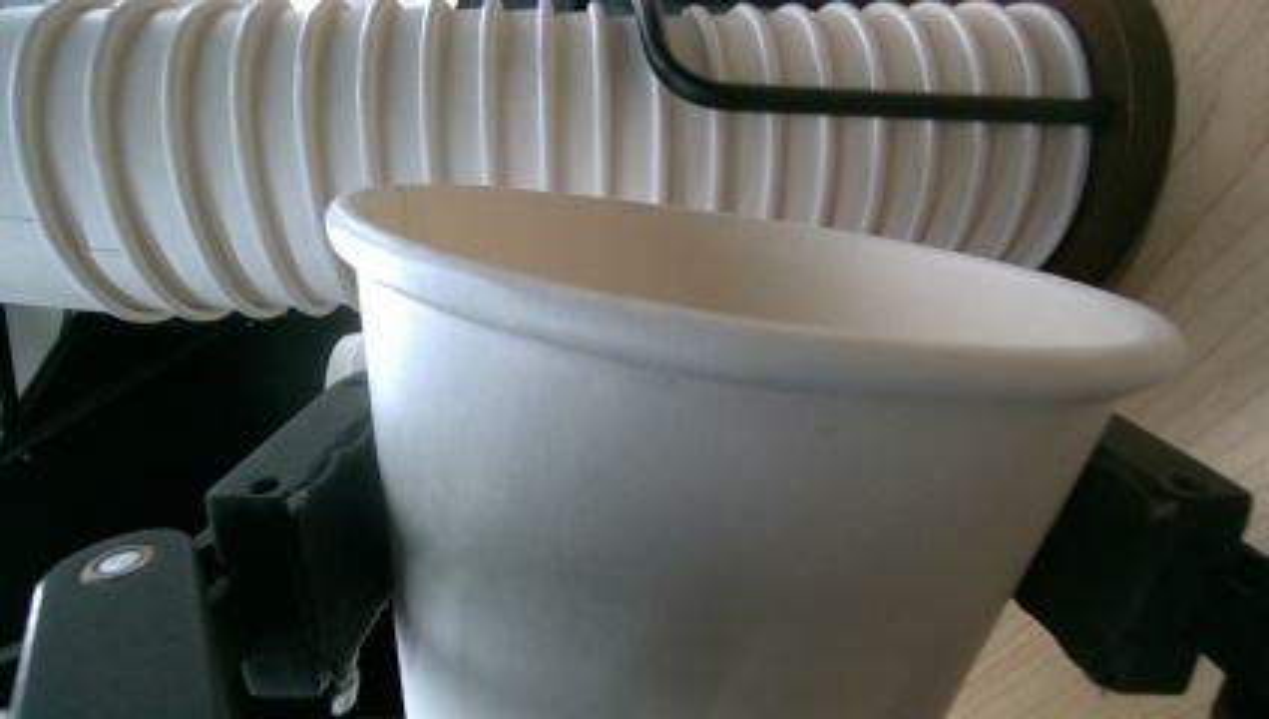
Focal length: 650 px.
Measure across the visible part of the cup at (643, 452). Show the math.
Real span ~ 6.9 cm
Opposite edges: (378, 452), (1090, 452)
Span in pixels = 1090 - 378 = 712 px
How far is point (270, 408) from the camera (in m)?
1.641
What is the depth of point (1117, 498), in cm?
6.6
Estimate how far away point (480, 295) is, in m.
0.049
